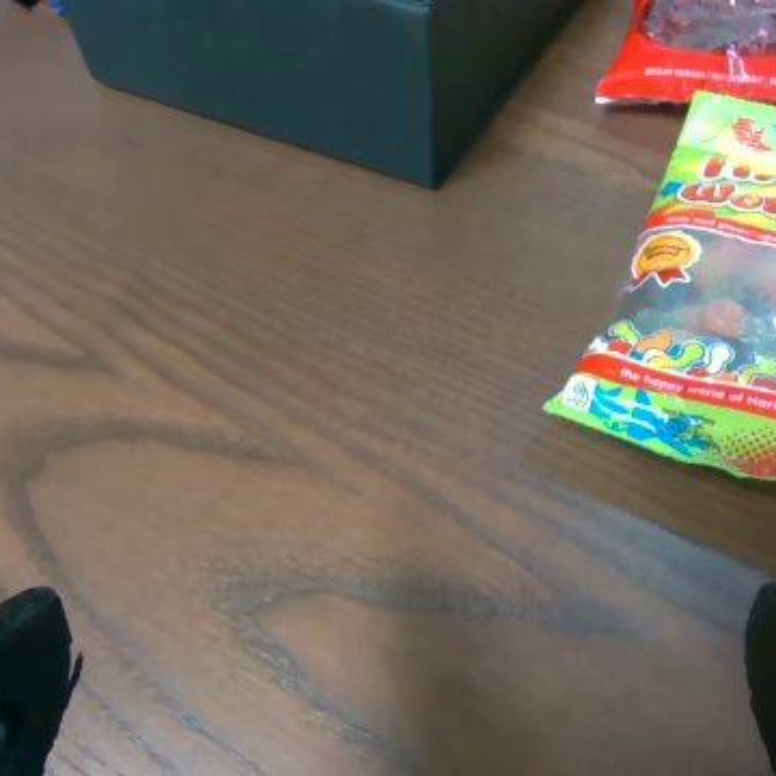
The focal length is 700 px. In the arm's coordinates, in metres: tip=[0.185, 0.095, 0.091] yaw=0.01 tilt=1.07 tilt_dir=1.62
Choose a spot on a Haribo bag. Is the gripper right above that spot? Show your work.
Haribo bag: pixel (764, 50)
Spot straight below the gripper: (426, 762)
Gap right in the image ≈ 0.154 m
Gap up in the image ≈ 0.268 m
Image right, in the arm's axes = (cos(yaw), sin(yaw)) = (cos(0.01), sin(0.01)) = (1.000, 0.010)
Image up, in the arm's axes = (-sin(yaw), cos(yaw)) = (-0.010, 1.000)
Move = gap right · image right + gap up · image up = 0.154 · (1.000, 0.010) + 0.268 · (-0.010, 1.000) = (0.151, 0.270) m
Target = tip + move = (0.185, 0.095) + (0.151, 0.270) = (0.336, 0.365) m
Length of the move = √(0.151² + 0.270²) = 0.309 m
Lined up (within 0.02 m)? 0.309 ≥ 0.02, so no
